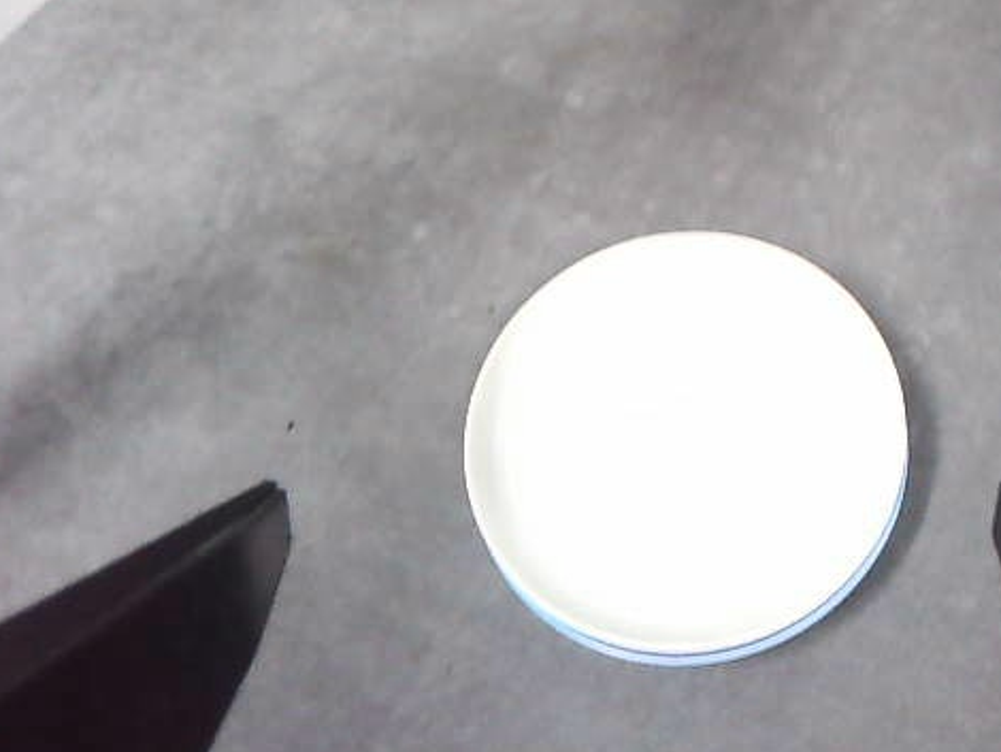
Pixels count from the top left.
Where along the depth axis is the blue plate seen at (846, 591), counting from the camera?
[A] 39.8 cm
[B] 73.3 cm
[A]
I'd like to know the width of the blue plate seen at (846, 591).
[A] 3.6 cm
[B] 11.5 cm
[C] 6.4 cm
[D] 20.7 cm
[D]
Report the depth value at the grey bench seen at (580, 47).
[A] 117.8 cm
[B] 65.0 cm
[B]
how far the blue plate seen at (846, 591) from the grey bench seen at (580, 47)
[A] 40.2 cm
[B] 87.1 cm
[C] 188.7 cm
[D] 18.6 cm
[A]
